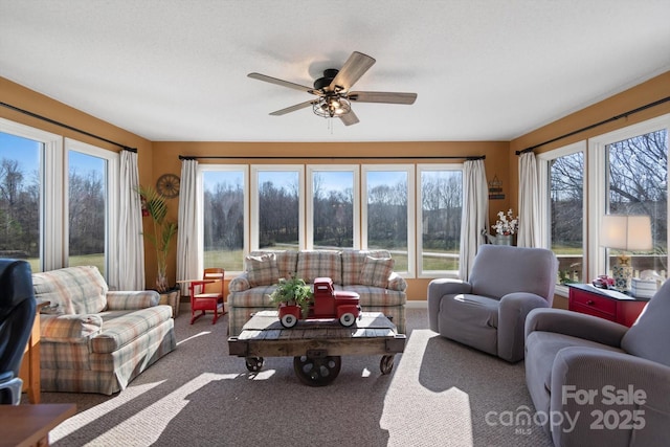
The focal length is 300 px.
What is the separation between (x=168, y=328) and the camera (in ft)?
10.3

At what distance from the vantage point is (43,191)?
3107mm

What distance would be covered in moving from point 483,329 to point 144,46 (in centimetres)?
377

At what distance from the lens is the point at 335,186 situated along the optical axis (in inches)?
193

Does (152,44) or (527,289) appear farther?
(527,289)

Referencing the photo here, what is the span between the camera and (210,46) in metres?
2.21

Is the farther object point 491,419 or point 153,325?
point 153,325

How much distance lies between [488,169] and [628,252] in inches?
87.5

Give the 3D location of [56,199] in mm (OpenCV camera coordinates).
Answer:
(-2934, -253, 3191)

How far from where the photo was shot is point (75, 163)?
3572 mm

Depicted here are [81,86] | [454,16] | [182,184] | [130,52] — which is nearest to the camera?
[454,16]

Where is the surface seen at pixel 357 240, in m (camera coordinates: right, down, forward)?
(0.36, 0.27, 4.84)

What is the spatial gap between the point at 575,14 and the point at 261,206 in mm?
4128

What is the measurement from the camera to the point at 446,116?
3.71 metres

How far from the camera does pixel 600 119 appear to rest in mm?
3221

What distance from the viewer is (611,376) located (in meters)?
1.53

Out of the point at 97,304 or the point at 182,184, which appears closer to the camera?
the point at 97,304

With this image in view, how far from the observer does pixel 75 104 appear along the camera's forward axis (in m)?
3.29

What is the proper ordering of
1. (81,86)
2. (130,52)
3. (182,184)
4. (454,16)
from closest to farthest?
(454,16) < (130,52) < (81,86) < (182,184)

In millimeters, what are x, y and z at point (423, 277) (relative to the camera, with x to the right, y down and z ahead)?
(1422, 875, 4879)

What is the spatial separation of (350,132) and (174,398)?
3596mm

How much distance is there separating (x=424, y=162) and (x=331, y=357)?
3.43 metres

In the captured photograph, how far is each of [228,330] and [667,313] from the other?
3.72 meters
